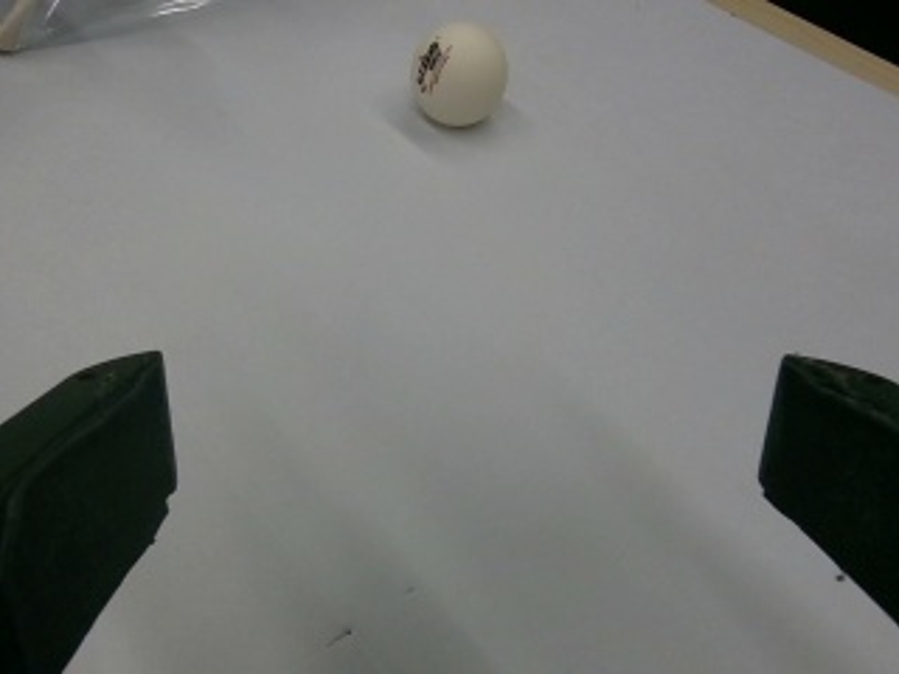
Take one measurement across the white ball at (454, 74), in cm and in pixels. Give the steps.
Physical size ~ 3.8 cm
Edges: (411, 74), (507, 74)
Size in the image = 507 - 411 = 96 px
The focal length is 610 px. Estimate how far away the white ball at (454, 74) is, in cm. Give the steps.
Depth = focal length * physical size / size in the image = 610 * 3.8 / 96 = 24.1 cm
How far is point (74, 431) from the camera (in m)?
0.07
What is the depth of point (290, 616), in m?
0.14
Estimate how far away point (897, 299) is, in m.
0.23
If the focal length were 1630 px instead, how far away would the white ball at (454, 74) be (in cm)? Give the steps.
Depth = focal length * physical size / size in the image = 1630 * 3.8 / 96 = 64.5 cm
